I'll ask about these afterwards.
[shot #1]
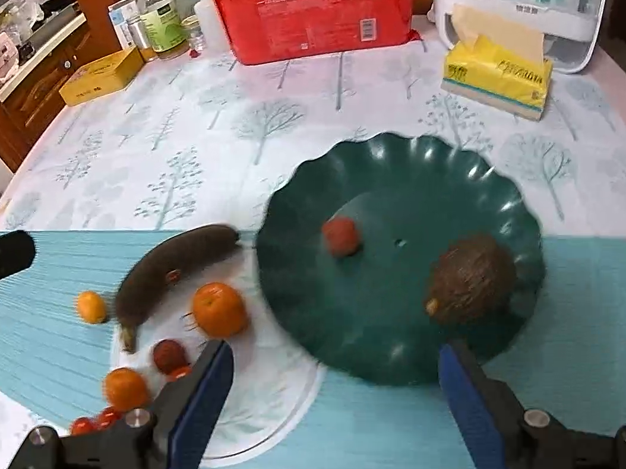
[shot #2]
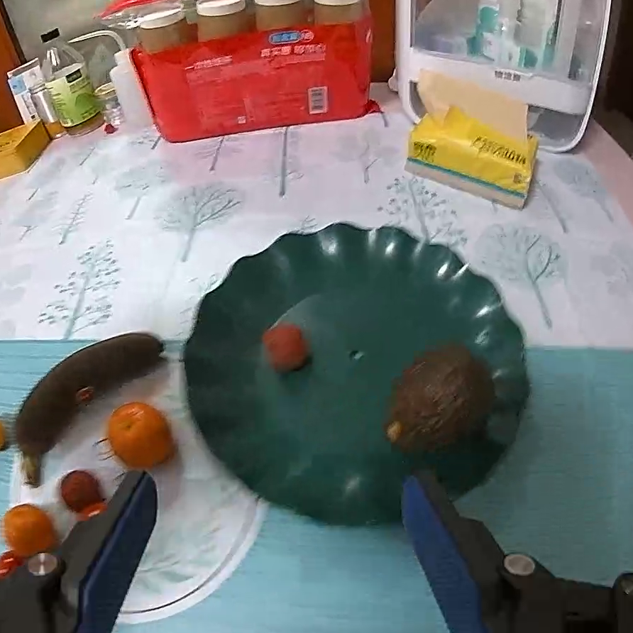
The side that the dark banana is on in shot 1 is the left.
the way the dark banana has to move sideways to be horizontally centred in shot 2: right.
